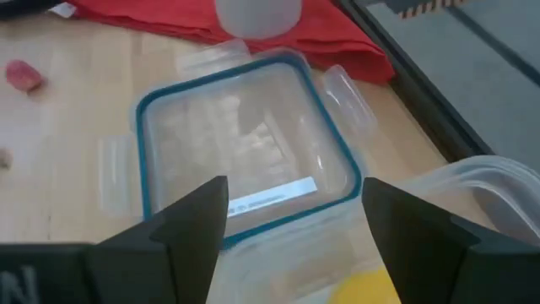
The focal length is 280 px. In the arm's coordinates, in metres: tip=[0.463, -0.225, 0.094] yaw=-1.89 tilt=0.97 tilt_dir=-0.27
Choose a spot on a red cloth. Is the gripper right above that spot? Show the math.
Red cloth: at (325, 36)
Spot straight below the gripper: (294, 258)
Gap right in the image ≈ 0.039 m
Gap up in the image ≈ 0.199 m
Image right, in the arm's axes = (cos(yaw), sin(yaw)) = (cos(-1.89), sin(-1.89)) = (-0.314, -0.949)
Image up, in the arm's axes = (-sin(yaw), cos(yaw)) = (0.949, -0.314)
Move = gap right · image right + gap up · image up = 0.039 · (-0.314, -0.949) + 0.199 · (0.949, -0.314) = (0.177, -0.099) m
Goal = tip + move = (0.463, -0.225) + (0.177, -0.099) = (0.640, -0.324) m
Distance to move = √(0.177² + (-0.099)²) = 0.203 m
Lined up (within 0.02 m)? 0.203 ≥ 0.02, so no
